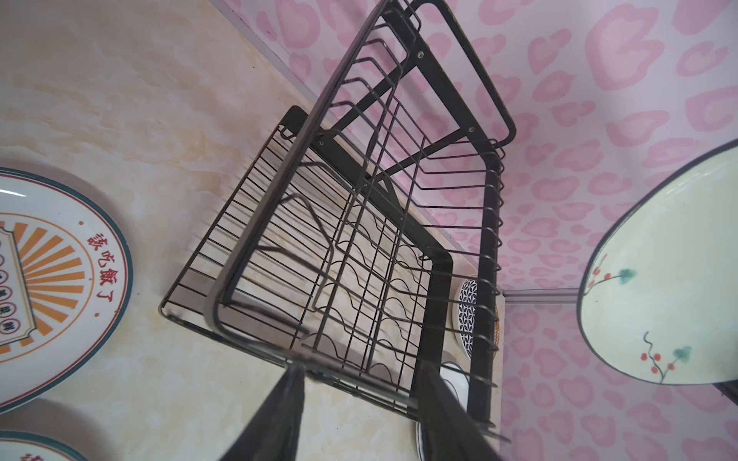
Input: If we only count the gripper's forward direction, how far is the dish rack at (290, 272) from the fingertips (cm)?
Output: Something like 24.3 centimeters.
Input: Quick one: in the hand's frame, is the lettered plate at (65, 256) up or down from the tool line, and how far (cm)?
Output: It's 3.7 centimeters down.
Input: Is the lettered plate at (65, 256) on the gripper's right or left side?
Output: Easy: left.
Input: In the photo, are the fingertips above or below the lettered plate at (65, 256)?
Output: In the photo, the fingertips are below the lettered plate at (65, 256).
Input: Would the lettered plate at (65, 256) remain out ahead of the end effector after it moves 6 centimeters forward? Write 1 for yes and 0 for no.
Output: 1
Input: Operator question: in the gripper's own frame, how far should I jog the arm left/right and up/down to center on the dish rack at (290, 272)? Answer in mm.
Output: It's 99 millimeters left and 131 millimeters down.
